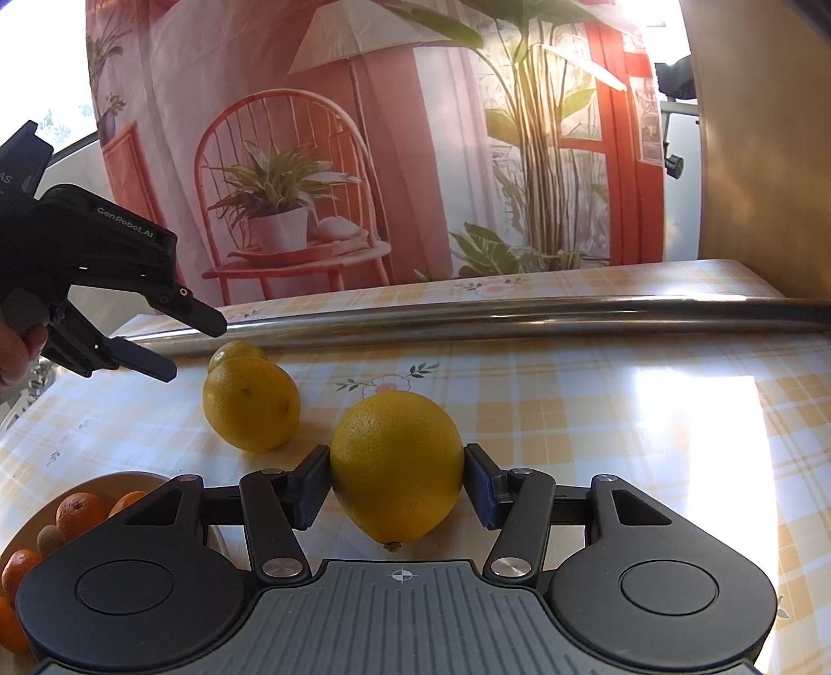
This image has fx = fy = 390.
In the real scene, the yellow lemon @ (396, 458) and the tan plate @ (110, 486) are separated by eighteen centimetres, point to point.
To fit around the yellow lemon @ (396, 458), the fingers should spread four centimetres.
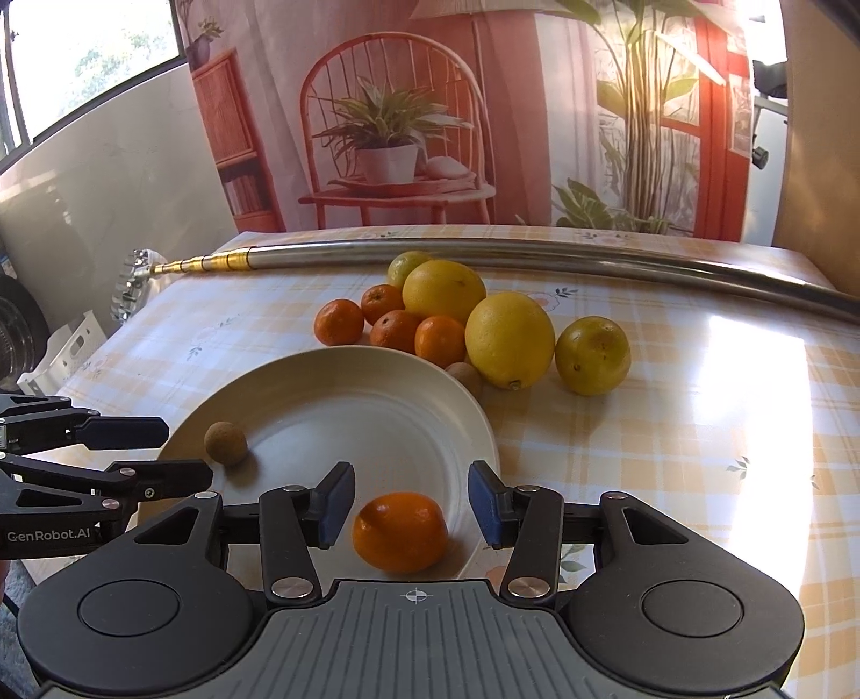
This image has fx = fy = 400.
In the real scene, the thin metal rod @ (542, 256) and the lemon @ (509, 331) are separated by sixteen centimetres, point to point.
To fit around the lemon @ (509, 331), the fingers should spread five centimetres.
